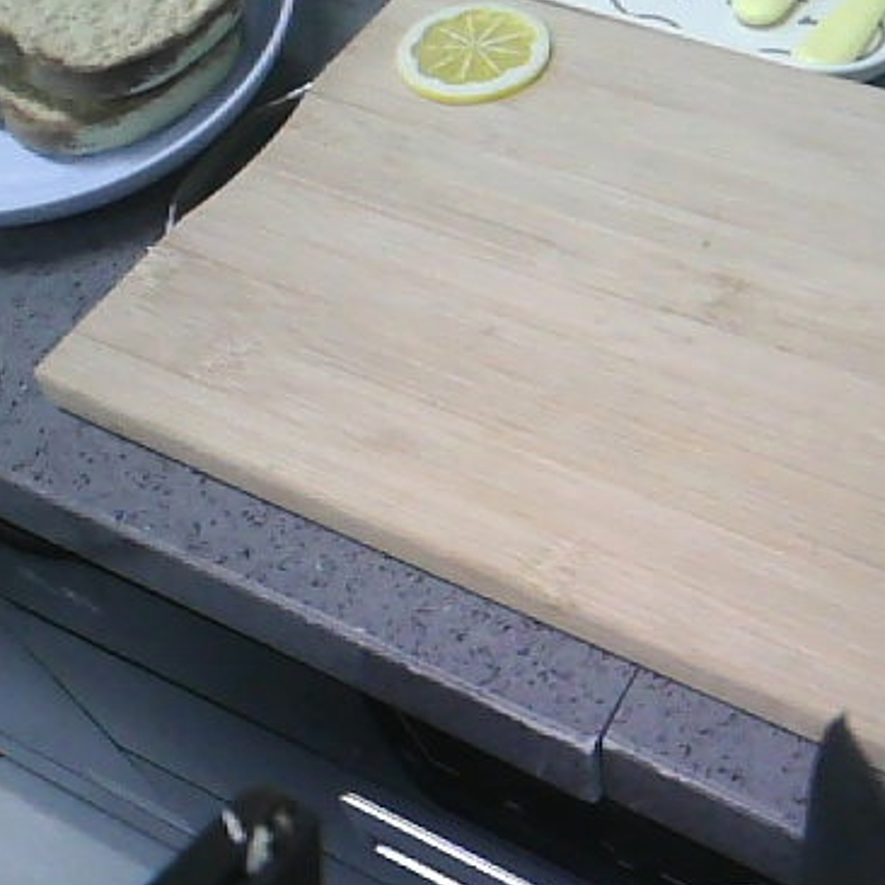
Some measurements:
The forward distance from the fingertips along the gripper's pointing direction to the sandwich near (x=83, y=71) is 0.361 m.
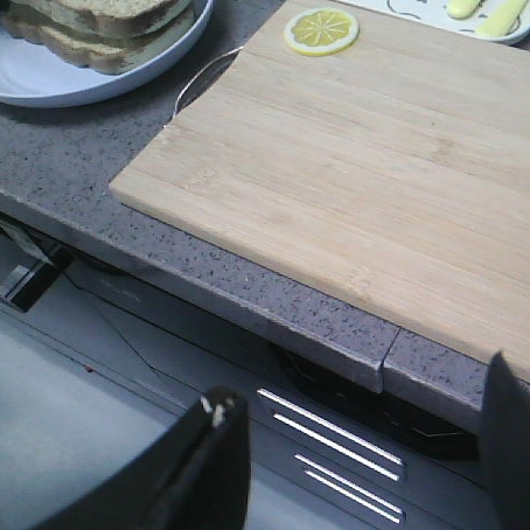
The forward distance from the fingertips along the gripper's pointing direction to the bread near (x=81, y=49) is 0.385 m.
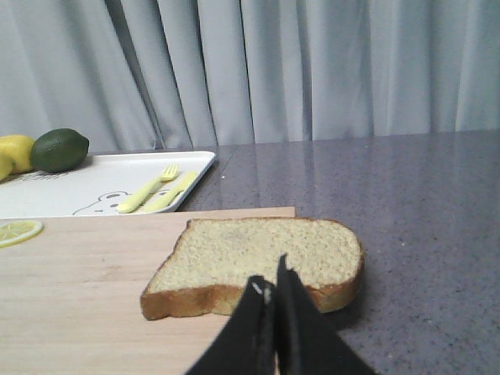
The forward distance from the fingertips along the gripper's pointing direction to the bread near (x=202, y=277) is 0.136 m.
